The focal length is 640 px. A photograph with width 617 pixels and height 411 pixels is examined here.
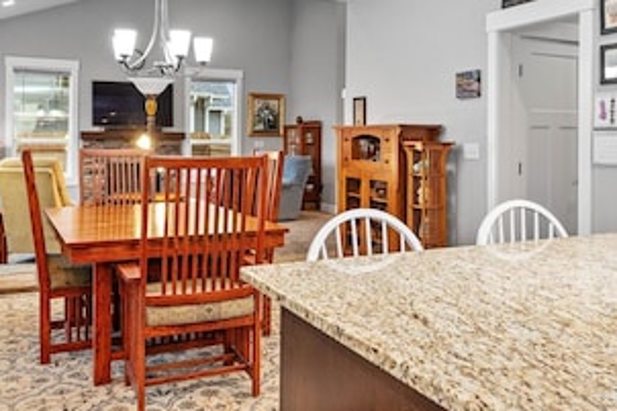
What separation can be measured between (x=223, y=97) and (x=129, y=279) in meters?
7.92

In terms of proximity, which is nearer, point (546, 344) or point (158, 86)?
point (546, 344)

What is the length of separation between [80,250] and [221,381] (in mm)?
947

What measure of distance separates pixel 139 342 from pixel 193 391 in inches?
17.5

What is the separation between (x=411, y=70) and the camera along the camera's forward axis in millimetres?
5325

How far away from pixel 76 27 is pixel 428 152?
6719 millimetres

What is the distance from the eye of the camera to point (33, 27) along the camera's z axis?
9166 mm

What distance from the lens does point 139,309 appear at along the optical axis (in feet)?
8.80

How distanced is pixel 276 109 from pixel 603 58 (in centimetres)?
753

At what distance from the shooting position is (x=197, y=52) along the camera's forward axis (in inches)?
205

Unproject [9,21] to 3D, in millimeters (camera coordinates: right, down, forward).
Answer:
(-4185, -2599, 9044)

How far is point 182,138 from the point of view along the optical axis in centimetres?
995

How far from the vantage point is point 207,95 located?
10.3 m

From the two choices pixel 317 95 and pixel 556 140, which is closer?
pixel 556 140

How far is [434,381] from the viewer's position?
855mm

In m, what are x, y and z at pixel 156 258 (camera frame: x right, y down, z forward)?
(-0.67, 0.22, 2.92)

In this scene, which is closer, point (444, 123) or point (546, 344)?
point (546, 344)

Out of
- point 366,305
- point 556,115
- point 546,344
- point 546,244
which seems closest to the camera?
point 546,344

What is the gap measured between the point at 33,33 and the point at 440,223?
276 inches

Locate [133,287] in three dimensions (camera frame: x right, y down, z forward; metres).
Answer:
(-0.72, 0.33, 2.77)

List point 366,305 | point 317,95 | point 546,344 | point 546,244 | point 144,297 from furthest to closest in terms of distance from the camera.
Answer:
point 317,95 → point 144,297 → point 546,244 → point 366,305 → point 546,344

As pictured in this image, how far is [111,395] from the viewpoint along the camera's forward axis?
2981 millimetres

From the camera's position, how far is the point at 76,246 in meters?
2.69
